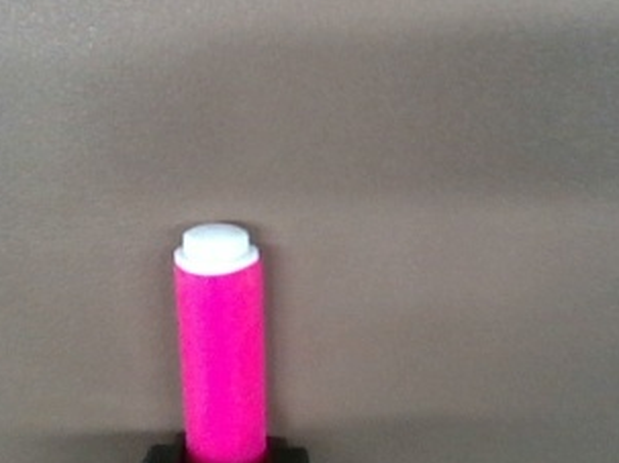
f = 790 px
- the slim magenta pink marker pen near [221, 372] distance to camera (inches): 5.6
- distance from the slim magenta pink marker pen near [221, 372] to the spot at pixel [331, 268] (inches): 1.1
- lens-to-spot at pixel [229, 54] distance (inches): 5.5
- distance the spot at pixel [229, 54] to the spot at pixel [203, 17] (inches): 0.3
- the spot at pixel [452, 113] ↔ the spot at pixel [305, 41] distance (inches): 1.2
